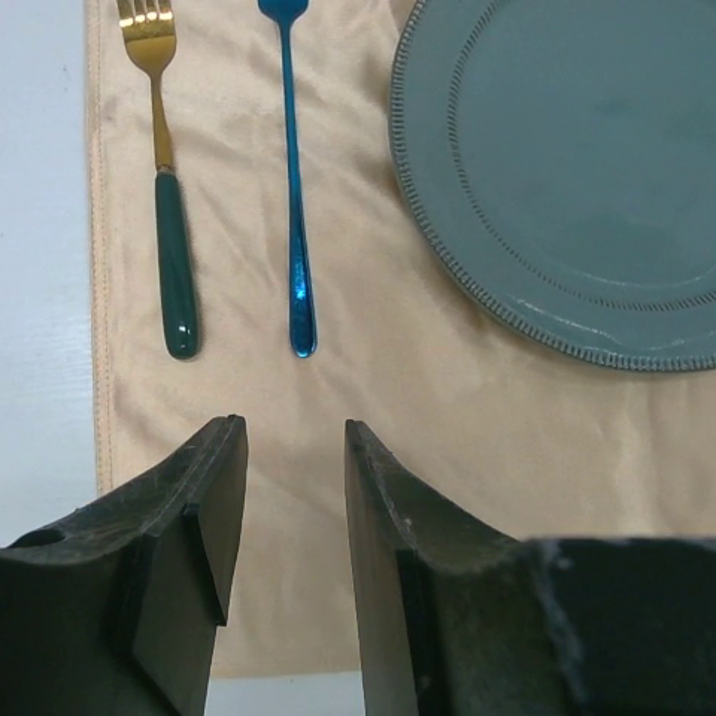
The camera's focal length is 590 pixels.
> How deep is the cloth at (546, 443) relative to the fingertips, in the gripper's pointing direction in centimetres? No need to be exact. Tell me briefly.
5 cm more.
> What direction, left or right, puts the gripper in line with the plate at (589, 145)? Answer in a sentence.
It's right for the plate at (589, 145).
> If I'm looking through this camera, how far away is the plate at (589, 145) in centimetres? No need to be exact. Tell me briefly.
26 cm, roughly.
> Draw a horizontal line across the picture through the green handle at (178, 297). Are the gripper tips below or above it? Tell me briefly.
The gripper tips appear below the green handle at (178, 297) in the picture.
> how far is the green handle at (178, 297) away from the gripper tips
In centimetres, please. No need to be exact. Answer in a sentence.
The green handle at (178, 297) is 12 cm away.
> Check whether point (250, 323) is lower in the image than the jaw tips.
No.
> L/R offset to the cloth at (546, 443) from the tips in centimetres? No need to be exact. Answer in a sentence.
It's 11 cm to the right.
